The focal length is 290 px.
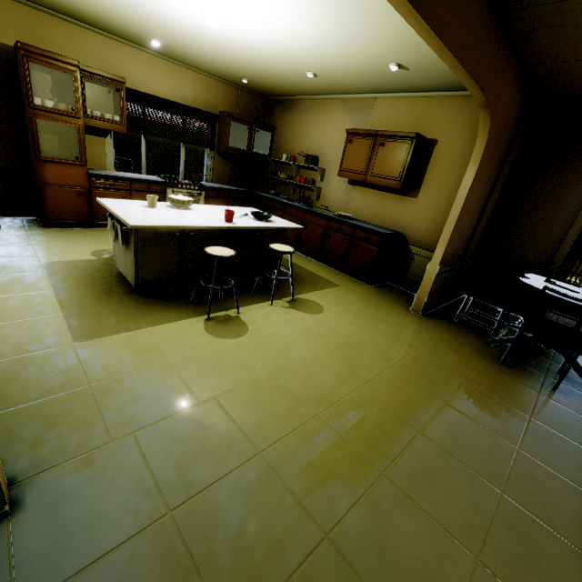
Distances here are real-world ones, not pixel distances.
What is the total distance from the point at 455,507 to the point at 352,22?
3858 millimetres

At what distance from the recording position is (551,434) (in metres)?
2.22

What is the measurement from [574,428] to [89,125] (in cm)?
708

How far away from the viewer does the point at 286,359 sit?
246cm

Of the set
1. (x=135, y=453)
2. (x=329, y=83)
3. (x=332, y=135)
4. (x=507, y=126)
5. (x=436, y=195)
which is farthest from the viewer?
(x=332, y=135)

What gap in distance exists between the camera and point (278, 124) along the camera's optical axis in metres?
6.36

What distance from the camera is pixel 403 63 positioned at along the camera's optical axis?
337cm

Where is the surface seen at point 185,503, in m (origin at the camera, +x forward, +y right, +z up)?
(1.33, -0.48, -0.97)

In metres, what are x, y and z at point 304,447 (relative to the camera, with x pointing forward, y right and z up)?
(1.71, 0.08, -0.92)

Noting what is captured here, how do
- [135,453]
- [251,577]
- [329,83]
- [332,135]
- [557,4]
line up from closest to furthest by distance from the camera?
[251,577], [135,453], [557,4], [329,83], [332,135]

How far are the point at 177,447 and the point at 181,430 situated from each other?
110 mm

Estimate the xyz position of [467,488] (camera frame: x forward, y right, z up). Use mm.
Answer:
(1664, 1011, -1131)

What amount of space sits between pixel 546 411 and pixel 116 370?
3.43 meters

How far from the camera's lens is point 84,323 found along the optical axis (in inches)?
94.7

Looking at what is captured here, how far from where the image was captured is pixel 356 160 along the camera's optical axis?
4727 millimetres

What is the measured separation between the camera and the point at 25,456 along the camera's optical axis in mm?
1388

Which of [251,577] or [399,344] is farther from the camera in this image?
[399,344]

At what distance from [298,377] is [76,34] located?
5727 millimetres

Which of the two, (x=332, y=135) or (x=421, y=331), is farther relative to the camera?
(x=332, y=135)

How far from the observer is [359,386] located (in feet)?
7.59

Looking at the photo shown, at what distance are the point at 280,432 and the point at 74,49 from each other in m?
5.90

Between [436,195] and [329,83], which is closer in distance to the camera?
[436,195]

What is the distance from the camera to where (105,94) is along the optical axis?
14.9 ft
